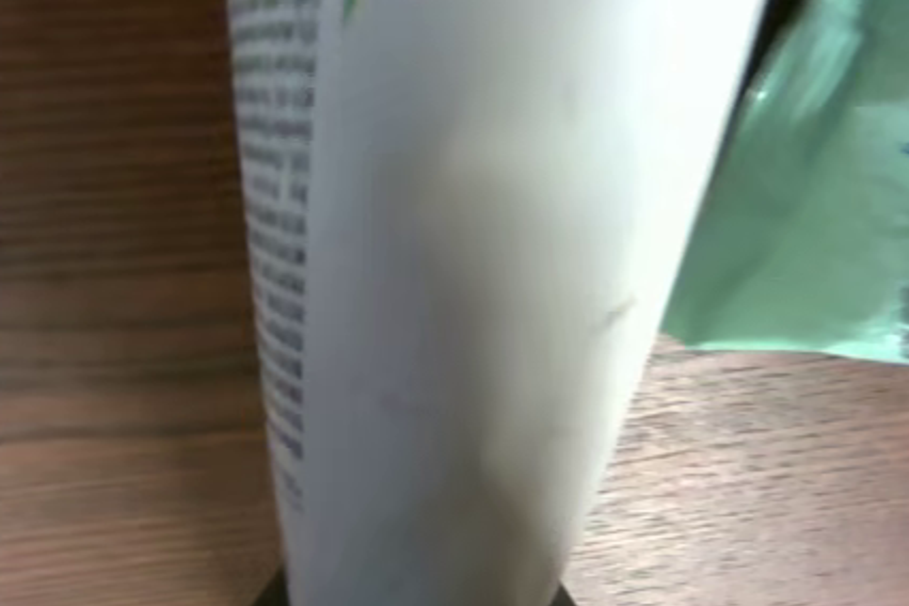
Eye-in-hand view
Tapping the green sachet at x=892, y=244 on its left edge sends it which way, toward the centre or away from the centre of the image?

Away from the centre

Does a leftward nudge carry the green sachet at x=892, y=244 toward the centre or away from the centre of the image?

Toward the centre

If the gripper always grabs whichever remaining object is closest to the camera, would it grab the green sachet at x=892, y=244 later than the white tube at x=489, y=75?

Yes

